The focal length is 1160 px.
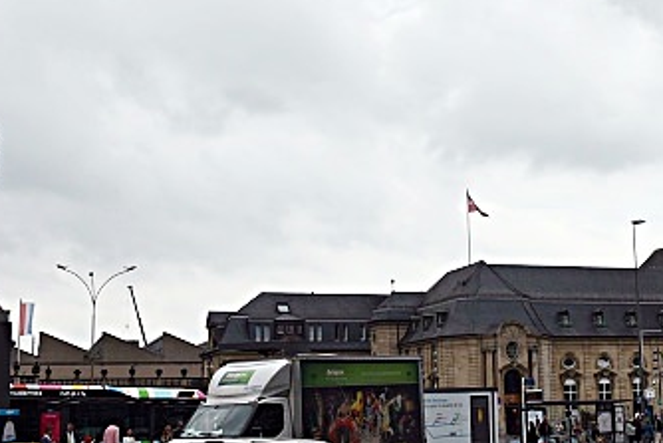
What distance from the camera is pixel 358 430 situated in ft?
97.5

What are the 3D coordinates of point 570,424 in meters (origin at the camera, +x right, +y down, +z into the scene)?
(11.75, 9.97, 55.96)

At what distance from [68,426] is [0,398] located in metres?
4.99

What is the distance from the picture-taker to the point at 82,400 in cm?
4074

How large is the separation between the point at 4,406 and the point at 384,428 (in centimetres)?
1096

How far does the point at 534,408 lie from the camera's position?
54970 millimetres

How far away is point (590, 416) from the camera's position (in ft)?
193

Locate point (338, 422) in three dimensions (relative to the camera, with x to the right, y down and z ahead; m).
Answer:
(0.20, 5.04, 29.17)

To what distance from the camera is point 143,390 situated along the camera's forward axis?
44356 mm

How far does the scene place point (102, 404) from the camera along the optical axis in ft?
135

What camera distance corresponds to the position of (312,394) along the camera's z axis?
28.5m

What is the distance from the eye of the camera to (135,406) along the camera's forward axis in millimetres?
42435

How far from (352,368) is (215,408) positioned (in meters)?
5.15

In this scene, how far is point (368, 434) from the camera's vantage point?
30029mm

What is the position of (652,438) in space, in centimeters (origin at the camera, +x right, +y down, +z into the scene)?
(1553, 1052, 5484)
